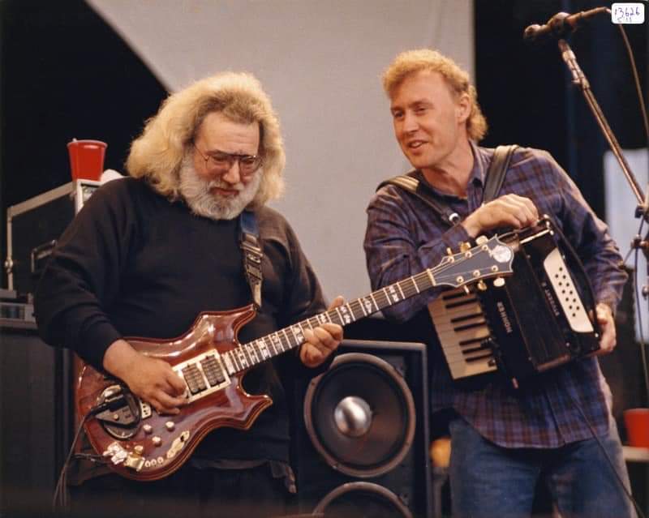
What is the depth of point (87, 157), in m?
6.484
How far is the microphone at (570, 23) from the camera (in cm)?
561.7
